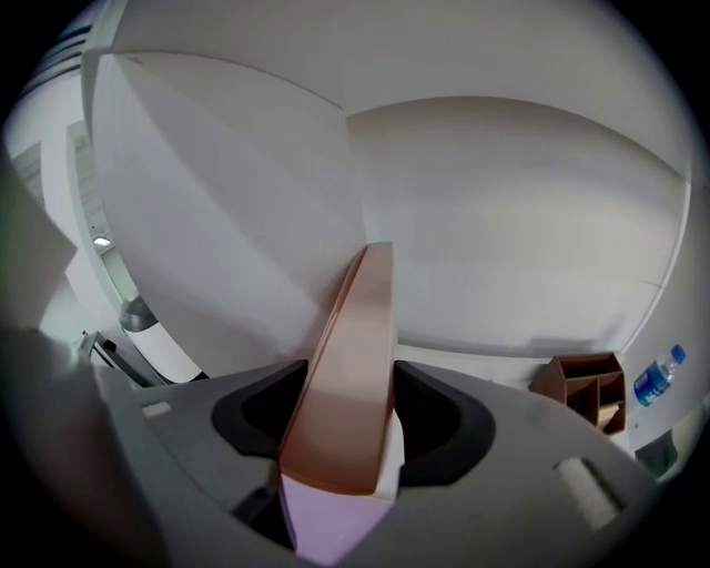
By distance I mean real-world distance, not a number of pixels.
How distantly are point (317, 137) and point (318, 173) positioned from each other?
3.7cm

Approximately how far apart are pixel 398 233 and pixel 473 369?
1.088 feet

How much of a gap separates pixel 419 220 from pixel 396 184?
0.069 m

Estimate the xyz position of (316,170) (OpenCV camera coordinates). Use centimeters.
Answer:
(-3.2, -9.6, 12.9)

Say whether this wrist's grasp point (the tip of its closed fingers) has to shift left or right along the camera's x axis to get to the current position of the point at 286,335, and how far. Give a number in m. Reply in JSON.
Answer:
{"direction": "left", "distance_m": 0.042}

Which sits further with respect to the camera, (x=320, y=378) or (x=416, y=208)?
(x=416, y=208)

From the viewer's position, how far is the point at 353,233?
0.198 meters

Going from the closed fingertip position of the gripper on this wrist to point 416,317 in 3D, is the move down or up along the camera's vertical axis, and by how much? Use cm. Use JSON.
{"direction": "down", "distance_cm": 3.2}

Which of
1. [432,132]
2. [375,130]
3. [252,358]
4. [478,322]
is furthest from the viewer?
[478,322]

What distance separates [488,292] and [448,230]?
14.0 cm

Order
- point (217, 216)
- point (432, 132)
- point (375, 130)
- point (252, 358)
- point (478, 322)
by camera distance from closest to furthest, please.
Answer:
point (217, 216) < point (252, 358) < point (432, 132) < point (375, 130) < point (478, 322)

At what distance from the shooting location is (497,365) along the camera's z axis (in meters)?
0.267

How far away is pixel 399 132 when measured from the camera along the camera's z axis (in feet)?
0.640

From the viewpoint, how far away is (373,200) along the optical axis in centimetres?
27.3

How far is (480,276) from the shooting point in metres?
0.253

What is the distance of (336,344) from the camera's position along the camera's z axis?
0.090m

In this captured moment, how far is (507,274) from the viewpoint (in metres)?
0.227

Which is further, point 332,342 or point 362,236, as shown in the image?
point 362,236

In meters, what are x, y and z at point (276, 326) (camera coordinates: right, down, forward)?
(-0.053, 0.032, 0.107)

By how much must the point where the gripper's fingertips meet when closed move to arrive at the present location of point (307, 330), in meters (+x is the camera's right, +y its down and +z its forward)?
(-0.032, -0.010, 0.030)

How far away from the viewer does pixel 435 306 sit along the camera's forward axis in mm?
324

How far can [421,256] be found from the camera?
288 millimetres

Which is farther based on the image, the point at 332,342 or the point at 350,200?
the point at 350,200

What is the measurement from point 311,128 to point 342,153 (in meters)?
0.055

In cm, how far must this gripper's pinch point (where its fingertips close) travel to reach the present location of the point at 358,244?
14.6

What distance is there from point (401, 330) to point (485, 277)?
226 millimetres

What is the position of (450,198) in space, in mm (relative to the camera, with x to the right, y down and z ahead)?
(146, -123, 217)
